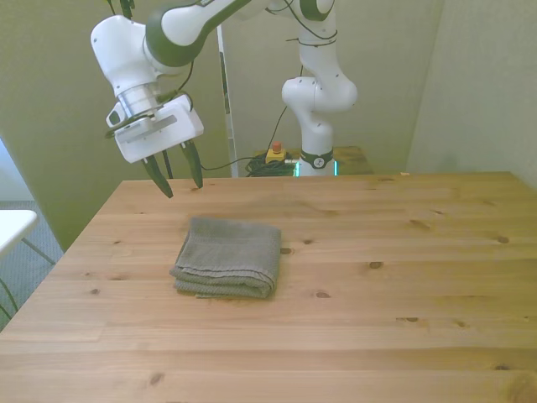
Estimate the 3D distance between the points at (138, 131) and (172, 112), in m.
0.10
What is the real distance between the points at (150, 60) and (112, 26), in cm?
8.1
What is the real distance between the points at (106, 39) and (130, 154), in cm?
21.8
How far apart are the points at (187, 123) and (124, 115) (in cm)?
12.8
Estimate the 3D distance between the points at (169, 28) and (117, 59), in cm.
12.0
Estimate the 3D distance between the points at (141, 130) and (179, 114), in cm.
10.3
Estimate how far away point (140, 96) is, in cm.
62.0
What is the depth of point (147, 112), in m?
0.64
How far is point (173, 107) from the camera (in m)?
0.62
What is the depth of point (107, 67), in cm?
60.7
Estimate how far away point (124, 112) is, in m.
0.64
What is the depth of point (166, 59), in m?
0.58
